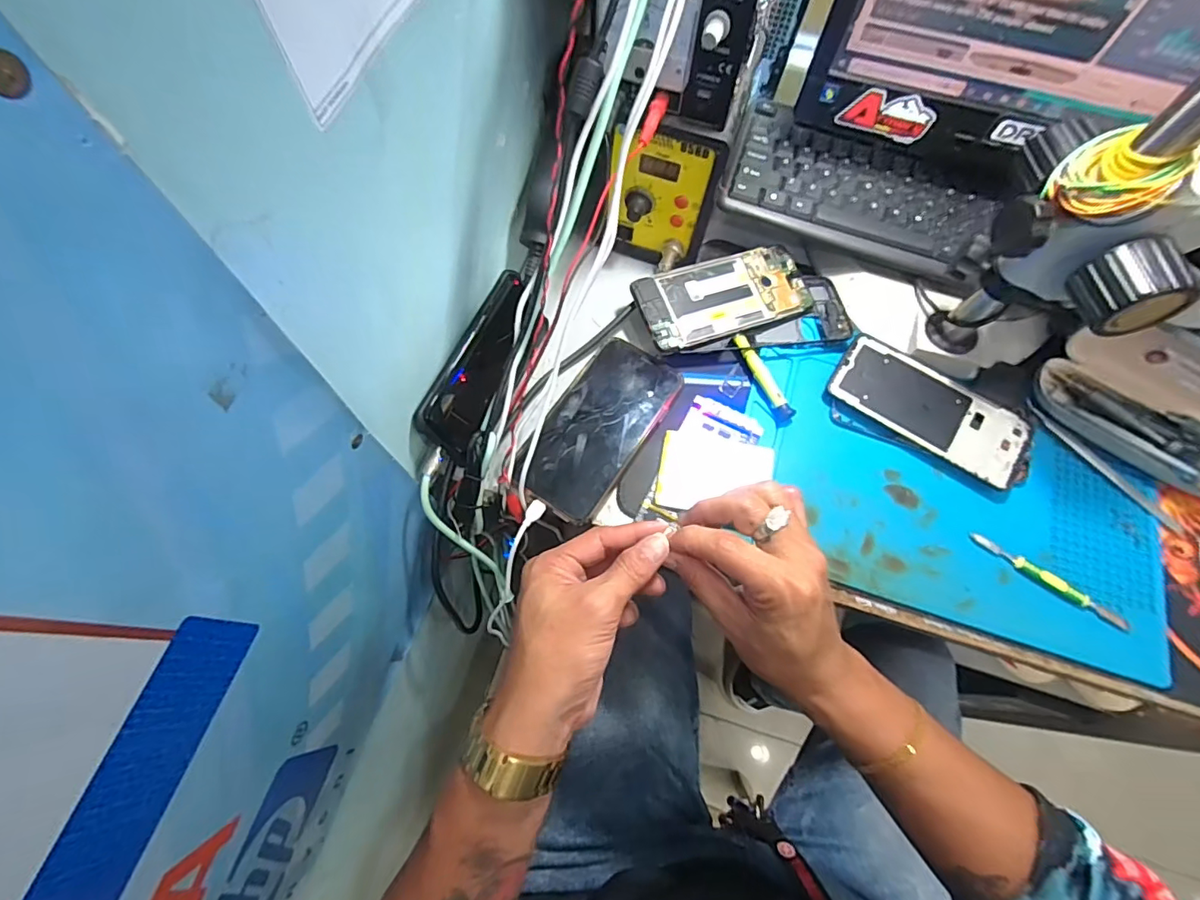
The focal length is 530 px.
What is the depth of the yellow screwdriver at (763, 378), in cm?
45.5
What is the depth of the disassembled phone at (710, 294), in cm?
46.8
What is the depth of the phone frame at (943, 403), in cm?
44.9
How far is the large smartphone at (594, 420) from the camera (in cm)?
43.4
